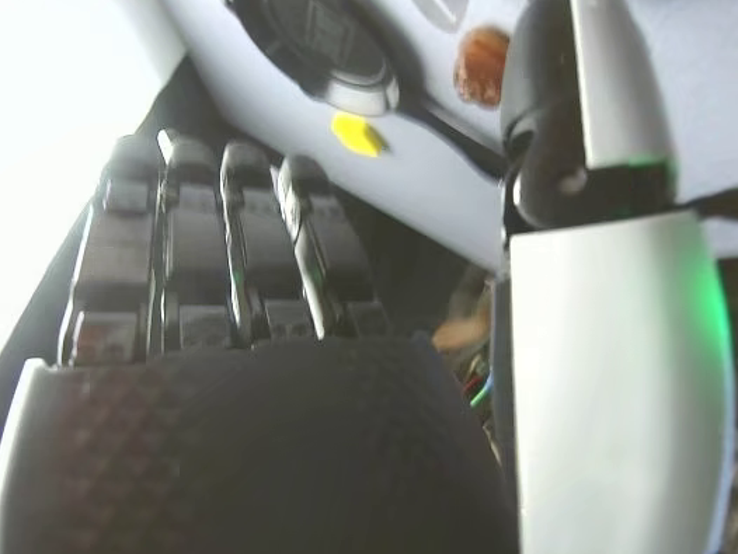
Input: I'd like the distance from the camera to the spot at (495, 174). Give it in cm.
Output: 42.8 cm or so.
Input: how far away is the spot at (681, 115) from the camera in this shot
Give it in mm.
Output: The spot at (681, 115) sits about 269 mm away.
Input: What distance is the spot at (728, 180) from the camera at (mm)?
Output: That's 300 mm.
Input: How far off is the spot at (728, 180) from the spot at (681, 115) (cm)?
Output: 7.1 cm or so.
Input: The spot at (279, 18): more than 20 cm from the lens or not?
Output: yes
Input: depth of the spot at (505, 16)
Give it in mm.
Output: 264 mm.
